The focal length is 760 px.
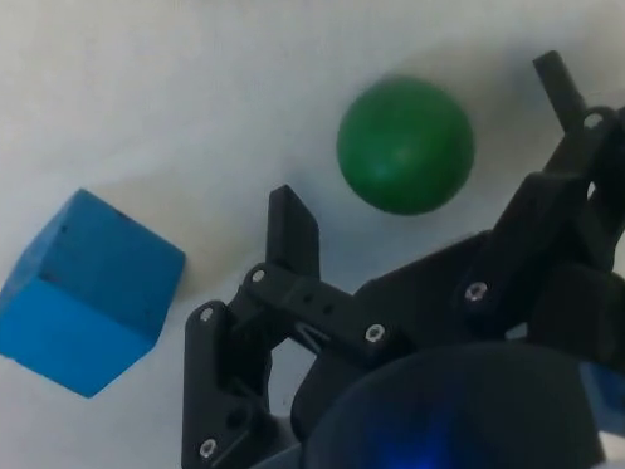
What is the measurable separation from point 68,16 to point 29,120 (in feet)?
0.152

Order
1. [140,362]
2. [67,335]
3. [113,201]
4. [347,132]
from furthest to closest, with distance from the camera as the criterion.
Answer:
1. [140,362]
2. [113,201]
3. [67,335]
4. [347,132]

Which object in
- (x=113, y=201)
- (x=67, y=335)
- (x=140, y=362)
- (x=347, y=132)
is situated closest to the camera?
(x=347, y=132)

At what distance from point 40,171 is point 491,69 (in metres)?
0.169

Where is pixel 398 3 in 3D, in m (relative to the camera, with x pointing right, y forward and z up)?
(0.026, 0.236, 0.071)

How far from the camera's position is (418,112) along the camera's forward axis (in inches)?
8.88

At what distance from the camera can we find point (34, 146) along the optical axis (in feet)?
0.936

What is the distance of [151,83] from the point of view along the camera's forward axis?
0.263 meters

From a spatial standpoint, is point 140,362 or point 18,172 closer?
point 18,172

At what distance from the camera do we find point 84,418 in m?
0.398

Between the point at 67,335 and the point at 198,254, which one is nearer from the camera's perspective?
the point at 67,335

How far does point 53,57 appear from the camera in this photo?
0.854 ft

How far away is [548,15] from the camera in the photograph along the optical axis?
23.4cm

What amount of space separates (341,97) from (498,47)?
5.3 cm

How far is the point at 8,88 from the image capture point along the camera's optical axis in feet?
0.886

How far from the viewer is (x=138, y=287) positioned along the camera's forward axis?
0.943 ft

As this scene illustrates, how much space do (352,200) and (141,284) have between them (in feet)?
0.281

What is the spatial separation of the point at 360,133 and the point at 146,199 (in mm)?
104

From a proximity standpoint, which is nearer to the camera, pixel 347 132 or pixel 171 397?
pixel 347 132

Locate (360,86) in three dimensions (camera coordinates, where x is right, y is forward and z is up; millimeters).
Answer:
(16, 256, 50)

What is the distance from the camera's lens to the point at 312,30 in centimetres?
24.4

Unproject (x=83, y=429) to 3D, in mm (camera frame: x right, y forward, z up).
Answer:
(-120, 405, -102)
